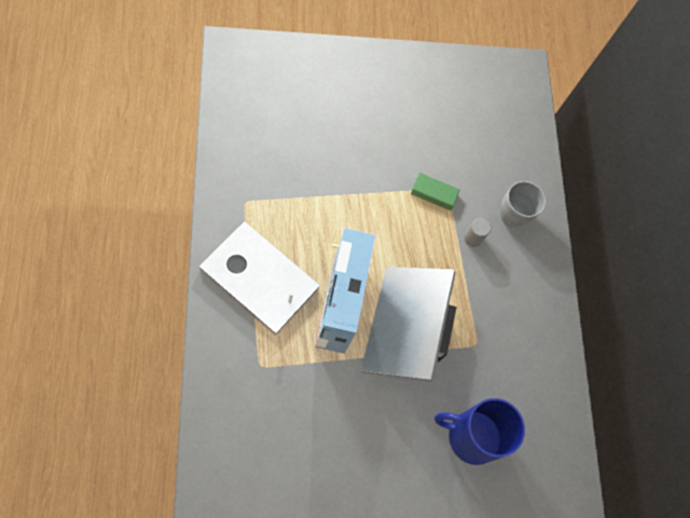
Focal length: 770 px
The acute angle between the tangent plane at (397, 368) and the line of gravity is 57 deg.
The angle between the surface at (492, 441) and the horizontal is 0 deg.
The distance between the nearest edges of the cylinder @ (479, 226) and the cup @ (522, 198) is 37 mm.
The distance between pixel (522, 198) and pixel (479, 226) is 111 mm.
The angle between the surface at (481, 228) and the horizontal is 1 deg.
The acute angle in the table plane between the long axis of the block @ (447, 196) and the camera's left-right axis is 22 deg.
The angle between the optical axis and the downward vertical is 22 deg.
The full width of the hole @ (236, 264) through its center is 33 mm.
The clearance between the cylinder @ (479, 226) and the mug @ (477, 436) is 269 mm.
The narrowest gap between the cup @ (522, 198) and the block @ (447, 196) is 72 mm.
